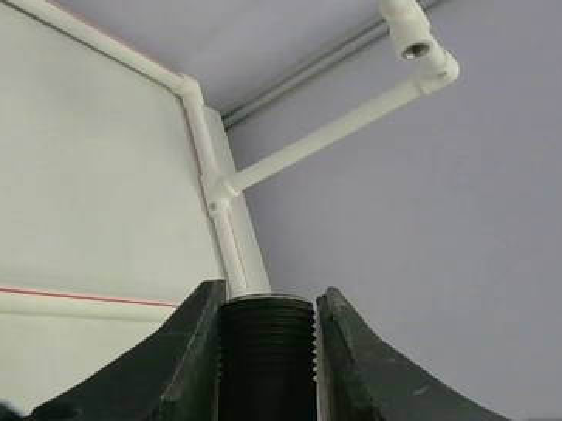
> Estimate the distance between the camera and pixel 367,352.
Estimated at 3.9 inches.
> Distance from camera to pixel 344,285 minus distance to pixel 200,277: what is it?
5.7 inches.
> How far does pixel 502,167 lie from the point of view of this shot?
The camera is 33.6 inches from pixel 502,167.
> Does the gap between the lens and pixel 460,135 exceed 60 inches?
no
> Need the closer of pixel 463,121 and pixel 327,375 to the camera.
I'd say pixel 327,375.
